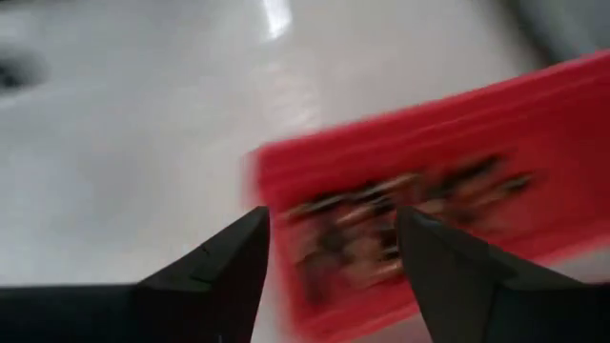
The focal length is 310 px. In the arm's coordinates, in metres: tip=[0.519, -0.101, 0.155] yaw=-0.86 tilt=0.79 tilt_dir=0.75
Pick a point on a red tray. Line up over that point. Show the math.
Red tray: pixel (535, 117)
Where the gripper would land: (326, 270)
Gap right in the image ≈ 0.168 m
Gap up in the image ≈ 0.110 m
Image right, in the arm's axes = (cos(yaw), sin(yaw)) = (cos(-0.86), sin(-0.86)) = (0.652, -0.758)
Image up, in the arm's axes = (-sin(yaw), cos(yaw)) = (0.758, 0.652)
Move = gap right * image right + gap up * image up = 0.168 * (0.652, -0.758) + 0.110 * (0.758, 0.652) = (0.193, -0.056) m
Goal = tip + move = (0.519, -0.101) + (0.193, -0.056) = (0.712, -0.157) m
Length of the move = sqrt(0.193^2 + (-0.056)^2) = 0.201 m
Lined up already (within 0.02 m)? 0.201 >= 0.02, so no
